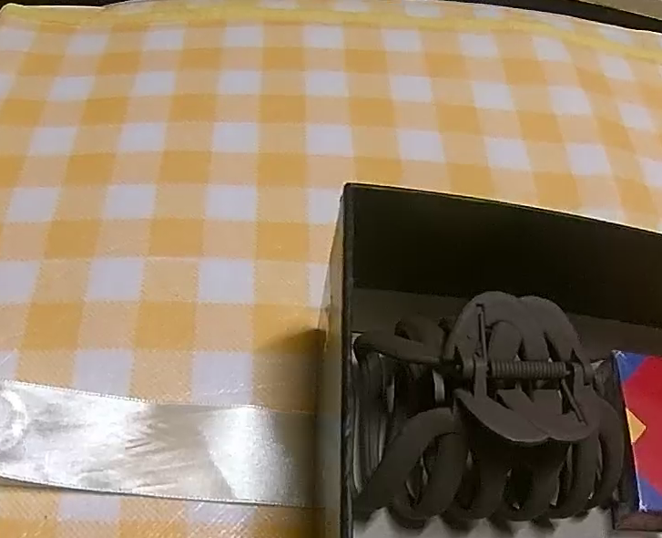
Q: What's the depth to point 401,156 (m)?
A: 0.29 m.
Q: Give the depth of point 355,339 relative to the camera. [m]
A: 0.19 m.
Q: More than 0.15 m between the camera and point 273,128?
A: Yep.
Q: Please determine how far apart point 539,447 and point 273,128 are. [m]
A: 0.18 m.
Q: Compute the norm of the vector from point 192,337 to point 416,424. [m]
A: 0.09 m.
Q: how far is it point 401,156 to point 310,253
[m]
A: 0.07 m.
